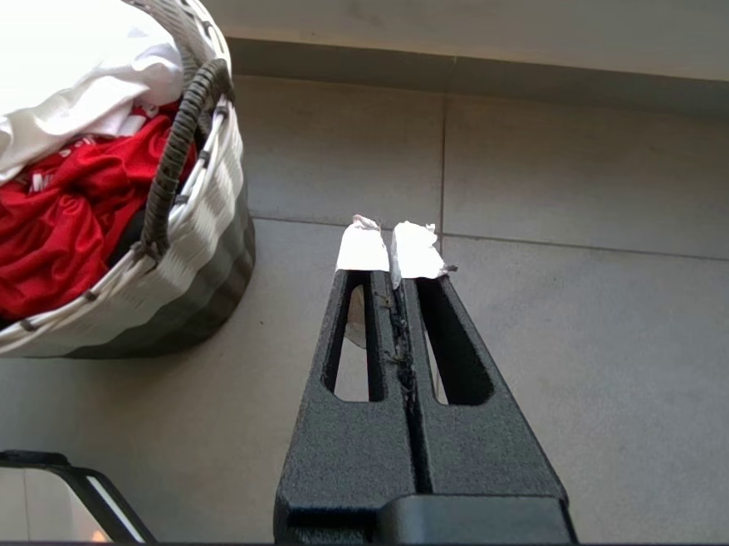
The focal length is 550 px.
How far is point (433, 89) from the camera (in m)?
0.80
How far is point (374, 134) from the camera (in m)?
0.78
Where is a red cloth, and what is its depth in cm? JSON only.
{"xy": [16, 251], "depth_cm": 34.6}
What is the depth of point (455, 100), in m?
0.80
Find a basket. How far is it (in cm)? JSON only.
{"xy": [156, 307], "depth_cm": 44.2}
